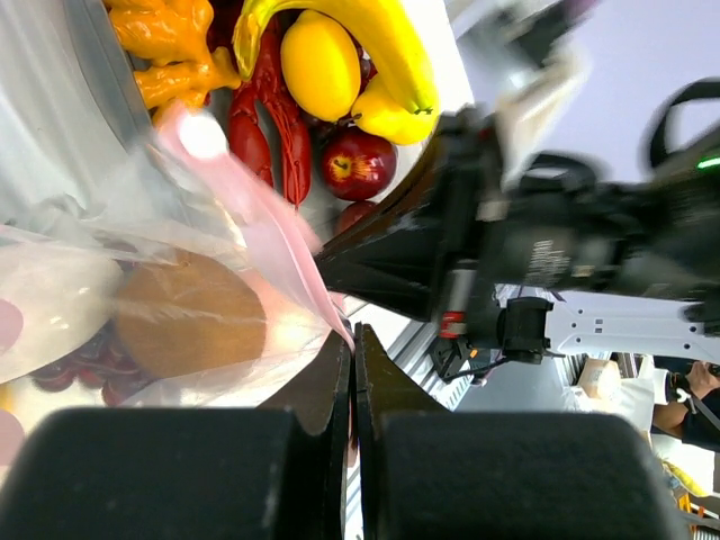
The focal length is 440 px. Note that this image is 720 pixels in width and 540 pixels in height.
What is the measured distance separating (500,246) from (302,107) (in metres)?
0.27

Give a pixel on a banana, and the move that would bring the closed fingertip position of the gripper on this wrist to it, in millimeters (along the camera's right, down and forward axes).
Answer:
(388, 56), offset (23, -193, 200)

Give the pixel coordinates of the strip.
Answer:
(295, 251)

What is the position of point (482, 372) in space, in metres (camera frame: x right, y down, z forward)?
(0.191, 0.157, 0.696)

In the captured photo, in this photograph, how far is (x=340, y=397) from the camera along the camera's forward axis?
3.32 inches

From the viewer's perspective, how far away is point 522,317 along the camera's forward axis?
0.58m

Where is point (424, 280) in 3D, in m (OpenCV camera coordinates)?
(0.033, 0.003, 0.233)

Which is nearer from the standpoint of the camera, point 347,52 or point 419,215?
point 419,215

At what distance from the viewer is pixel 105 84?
0.807 feet

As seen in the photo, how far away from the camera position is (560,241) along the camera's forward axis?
0.640ft

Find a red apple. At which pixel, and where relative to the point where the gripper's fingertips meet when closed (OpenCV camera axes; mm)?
(358, 162), offset (-1, -128, 279)

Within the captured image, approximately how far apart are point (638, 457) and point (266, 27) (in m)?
0.42

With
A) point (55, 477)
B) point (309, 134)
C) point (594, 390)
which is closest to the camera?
point (55, 477)

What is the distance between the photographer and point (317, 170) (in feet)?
1.54

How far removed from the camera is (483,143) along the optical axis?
0.608 feet

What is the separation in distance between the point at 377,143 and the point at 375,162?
0.76 inches

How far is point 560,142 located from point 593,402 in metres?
0.62

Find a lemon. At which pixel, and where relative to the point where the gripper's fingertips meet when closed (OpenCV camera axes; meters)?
(320,65), offset (-0.033, -0.193, 0.215)

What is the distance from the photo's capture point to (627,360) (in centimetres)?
114.2

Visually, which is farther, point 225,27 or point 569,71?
point 225,27

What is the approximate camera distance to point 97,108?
25.2cm
